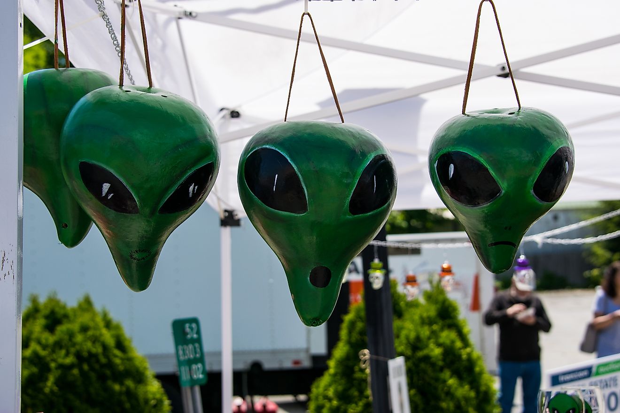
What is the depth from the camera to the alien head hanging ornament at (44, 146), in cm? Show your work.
Edges: (93, 69), (65, 246)
Physical span across the line of sight ≈ 27.3 cm
Span in pixels = √((93 − 65)² + (246 − 69)²) = 179 px
Focal length ≈ 660 px
Distance from the camera = focal length × physical span / span in pixels = 660 × 27.3 / 179 = 100.7 cm
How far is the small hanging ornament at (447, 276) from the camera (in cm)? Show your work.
Edges: (444, 262), (449, 291)
Physical span across the line of sight ≈ 20.8 cm
Span in pixels = √((449 − 444)² + (291 − 262)²) = 29 px
Distance from the camera = focal length × physical span / span in pixels = 660 × 20.8 / 29 = 473.4 cm
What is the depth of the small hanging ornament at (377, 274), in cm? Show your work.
Edges: (378, 258), (373, 289)
Physical span across the line of sight ≈ 19.0 cm
Span in pixels = √((378 − 373)² + (289 − 258)²) = 31 px
Distance from the camera = focal length × physical span / span in pixels = 660 × 19.0 / 31 = 404.5 cm
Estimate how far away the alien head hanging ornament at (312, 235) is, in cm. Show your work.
Edges: (316, 121), (316, 326)
Physical span across the line of sight ≈ 29.5 cm
Span in pixels = 326 − 121 = 205 px
Distance from the camera = focal length × physical span / span in pixels = 660 × 29.5 / 205 = 95.0 cm
